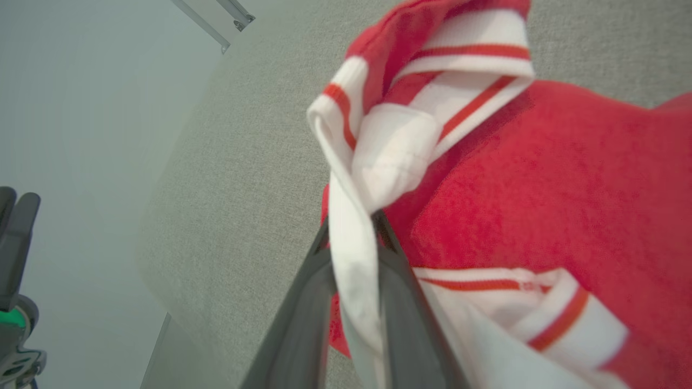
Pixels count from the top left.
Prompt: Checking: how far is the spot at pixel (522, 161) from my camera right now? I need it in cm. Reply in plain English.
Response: Measured from the camera, the spot at pixel (522, 161) is 12 centimetres away.

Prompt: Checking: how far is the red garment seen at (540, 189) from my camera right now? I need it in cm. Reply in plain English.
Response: Measured from the camera, the red garment seen at (540, 189) is 11 centimetres away.

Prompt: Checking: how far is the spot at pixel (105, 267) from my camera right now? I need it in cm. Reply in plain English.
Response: Measured from the camera, the spot at pixel (105, 267) is 61 centimetres away.

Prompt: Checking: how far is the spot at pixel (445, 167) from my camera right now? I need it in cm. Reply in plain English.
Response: Measured from the camera, the spot at pixel (445, 167) is 14 centimetres away.

